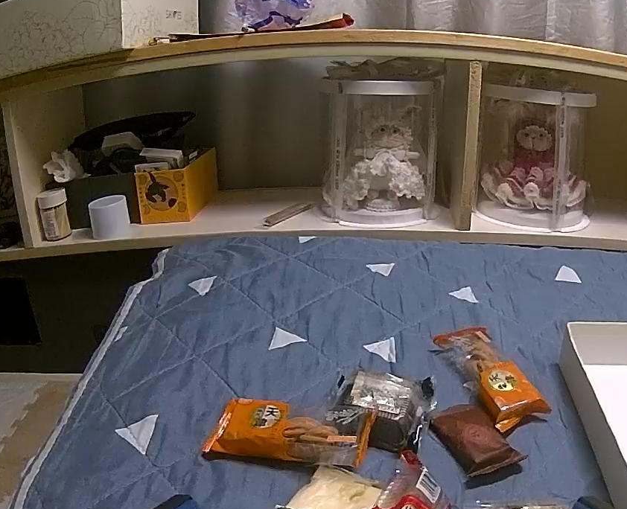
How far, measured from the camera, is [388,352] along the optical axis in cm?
54.5

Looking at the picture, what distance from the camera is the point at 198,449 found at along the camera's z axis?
1.398 feet

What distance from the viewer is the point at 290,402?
0.479 m

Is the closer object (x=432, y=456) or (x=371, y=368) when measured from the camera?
(x=432, y=456)

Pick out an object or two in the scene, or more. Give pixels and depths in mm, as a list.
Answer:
- blue quilt [253, 312]: 611 mm
- brown packet [476, 439]: 423 mm
- orange biscuit pack [279, 431]: 408 mm
- dark wrapped snack [387, 409]: 435 mm
- pale cream packet [335, 491]: 370 mm

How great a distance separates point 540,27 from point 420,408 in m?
0.856

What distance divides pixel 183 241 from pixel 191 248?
0.196ft

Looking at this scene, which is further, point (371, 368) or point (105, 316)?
point (105, 316)

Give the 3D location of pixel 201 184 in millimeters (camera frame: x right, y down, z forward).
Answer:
(-195, -125, 955)

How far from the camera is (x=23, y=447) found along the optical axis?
0.784m

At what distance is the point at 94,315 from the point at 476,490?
73.9 cm

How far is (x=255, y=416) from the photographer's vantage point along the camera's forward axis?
0.429 meters

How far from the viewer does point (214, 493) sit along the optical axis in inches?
14.96

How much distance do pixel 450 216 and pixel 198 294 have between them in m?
0.407

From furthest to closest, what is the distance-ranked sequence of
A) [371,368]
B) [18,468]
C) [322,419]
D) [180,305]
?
[18,468], [180,305], [371,368], [322,419]

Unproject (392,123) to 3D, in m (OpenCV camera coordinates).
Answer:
(0.112, -0.198, 0.809)

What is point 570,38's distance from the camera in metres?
0.962

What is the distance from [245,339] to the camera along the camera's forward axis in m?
0.563
